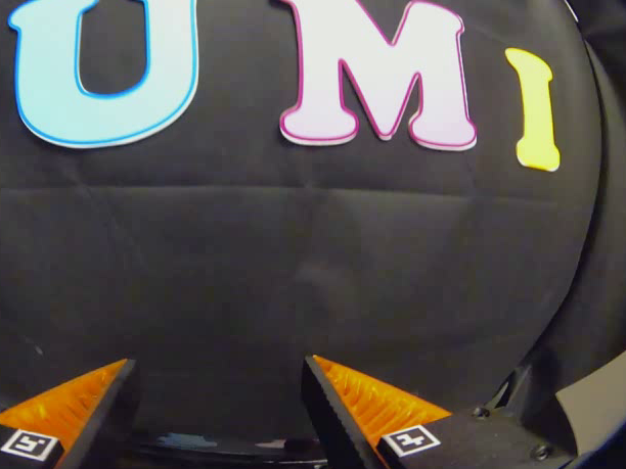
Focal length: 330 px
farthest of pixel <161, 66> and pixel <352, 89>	Pixel <352, 89>
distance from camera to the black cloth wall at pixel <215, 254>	462 millimetres
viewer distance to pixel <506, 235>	610 millimetres
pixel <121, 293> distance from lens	438 millimetres
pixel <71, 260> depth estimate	399 millimetres
